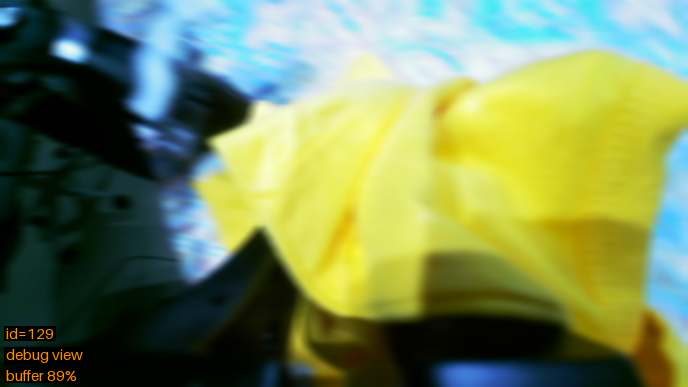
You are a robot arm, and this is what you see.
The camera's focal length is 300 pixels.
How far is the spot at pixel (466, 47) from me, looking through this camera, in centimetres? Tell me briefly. Looks like 26.2 cm.
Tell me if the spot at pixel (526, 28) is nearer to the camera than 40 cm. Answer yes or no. yes
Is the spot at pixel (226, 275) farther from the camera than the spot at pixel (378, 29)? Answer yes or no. no
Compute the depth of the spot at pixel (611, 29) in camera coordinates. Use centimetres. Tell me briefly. The camera is 22.5 cm from the spot at pixel (611, 29).
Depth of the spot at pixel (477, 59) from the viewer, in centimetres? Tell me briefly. Its depth is about 25.7 cm.
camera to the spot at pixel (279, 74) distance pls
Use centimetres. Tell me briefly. About 31.6 cm from the camera.
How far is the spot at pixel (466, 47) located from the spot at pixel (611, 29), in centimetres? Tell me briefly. About 10.5 cm.
